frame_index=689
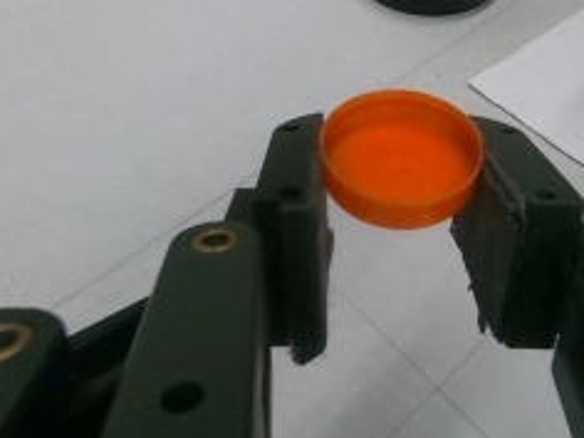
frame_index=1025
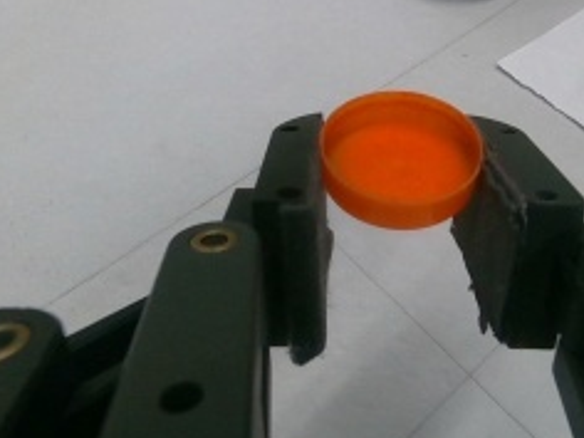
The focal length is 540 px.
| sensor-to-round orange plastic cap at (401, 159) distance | 8.6 centimeters |
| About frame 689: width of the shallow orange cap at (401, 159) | 2.5 centimeters |
